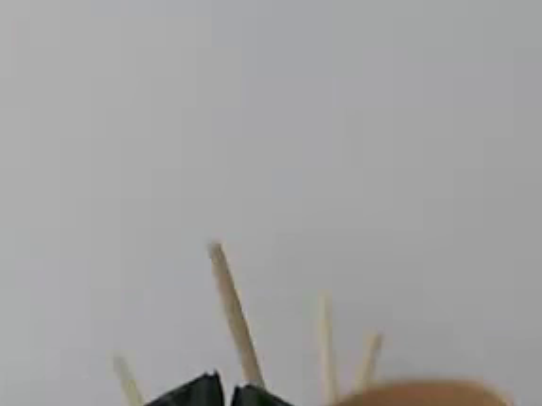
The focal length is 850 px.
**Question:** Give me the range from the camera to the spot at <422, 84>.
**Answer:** ~514 millimeters.

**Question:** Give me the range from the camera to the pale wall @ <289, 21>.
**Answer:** ~532 millimeters.

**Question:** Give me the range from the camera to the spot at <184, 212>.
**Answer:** ~608 millimeters.

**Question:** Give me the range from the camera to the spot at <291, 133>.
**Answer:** ~557 millimeters.

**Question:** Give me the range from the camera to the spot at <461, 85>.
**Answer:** ~506 millimeters.

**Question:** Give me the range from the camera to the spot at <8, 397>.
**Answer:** ~733 millimeters.

